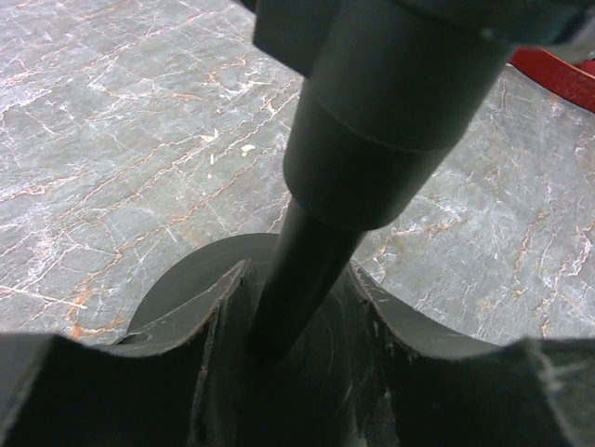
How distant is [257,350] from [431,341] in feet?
0.255

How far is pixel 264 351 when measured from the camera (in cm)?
13.1

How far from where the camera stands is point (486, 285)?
0.635 ft

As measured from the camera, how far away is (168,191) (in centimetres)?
19.6

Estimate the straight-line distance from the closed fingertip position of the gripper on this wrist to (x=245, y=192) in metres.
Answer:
0.072

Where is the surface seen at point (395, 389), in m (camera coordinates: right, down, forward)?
(0.019, 0.034, 0.074)

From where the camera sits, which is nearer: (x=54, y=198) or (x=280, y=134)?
(x=54, y=198)

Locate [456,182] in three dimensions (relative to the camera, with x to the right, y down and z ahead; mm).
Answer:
(99, -28, 234)

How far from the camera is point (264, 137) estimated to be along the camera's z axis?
0.754ft

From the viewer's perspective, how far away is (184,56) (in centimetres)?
26.5

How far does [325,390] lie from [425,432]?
82 millimetres

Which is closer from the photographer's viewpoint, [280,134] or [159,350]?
[159,350]

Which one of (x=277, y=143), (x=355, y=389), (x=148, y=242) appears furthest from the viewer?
(x=277, y=143)

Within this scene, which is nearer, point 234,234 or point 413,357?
point 413,357

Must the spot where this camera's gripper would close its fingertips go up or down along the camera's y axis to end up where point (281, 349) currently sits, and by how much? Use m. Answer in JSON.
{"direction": "down", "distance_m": 0.025}

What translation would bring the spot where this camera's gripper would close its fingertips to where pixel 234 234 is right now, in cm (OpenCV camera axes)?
(-3.3, -1.4, 3.9)

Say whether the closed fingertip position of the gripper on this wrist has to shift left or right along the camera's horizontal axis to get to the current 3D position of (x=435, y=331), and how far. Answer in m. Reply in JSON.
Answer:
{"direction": "right", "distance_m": 0.031}

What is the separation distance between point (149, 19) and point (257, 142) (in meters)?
0.156

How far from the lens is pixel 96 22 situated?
0.892 ft

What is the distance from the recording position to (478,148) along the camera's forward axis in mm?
257

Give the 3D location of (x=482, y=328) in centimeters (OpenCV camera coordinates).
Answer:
(8.9, 5.1, 17.9)

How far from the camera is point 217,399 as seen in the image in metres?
0.091

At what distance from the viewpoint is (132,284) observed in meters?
0.165

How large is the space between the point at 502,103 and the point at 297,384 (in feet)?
0.904

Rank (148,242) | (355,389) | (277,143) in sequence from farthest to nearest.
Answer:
(277,143), (148,242), (355,389)

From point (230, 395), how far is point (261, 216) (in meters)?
0.105

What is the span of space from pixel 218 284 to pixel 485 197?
7.32 inches
